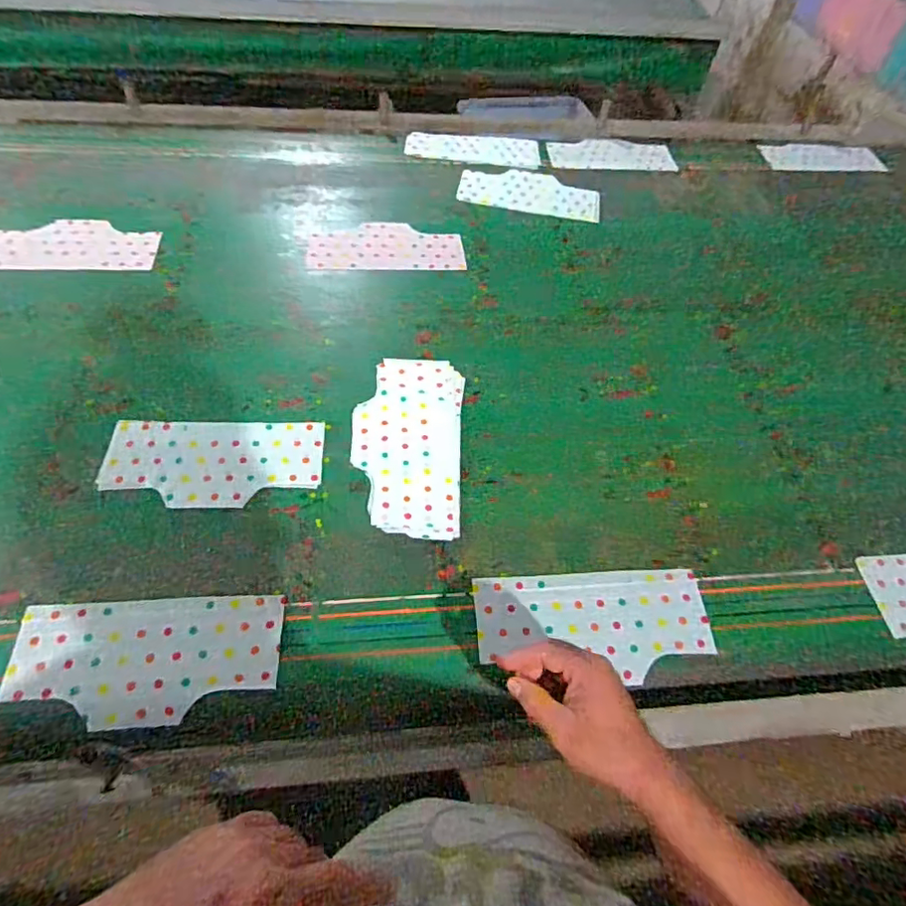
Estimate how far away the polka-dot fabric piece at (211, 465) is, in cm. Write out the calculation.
Opposite edges: (100, 465), (322, 466)
Physical size ~ 30.3 cm
Size in pixels = sqrt((322 - 100)**2 + (466 - 465)**2) = 222 px
Focal length ~ 570 px
Distance from the camera = focal length * physical size / size in pixels = 570 * 30.3 / 222 = 77.8 cm
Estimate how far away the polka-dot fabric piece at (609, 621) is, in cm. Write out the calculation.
Opposite edges: (476, 635), (710, 622)
Physical size ~ 29.1 cm
Size in pixels = sqrt((710 - 476)**2 + (635 - 622)**2) = 234 px
Distance from the camera = focal length * physical size / size in pixels = 570 * 29.1 / 234 = 70.9 cm
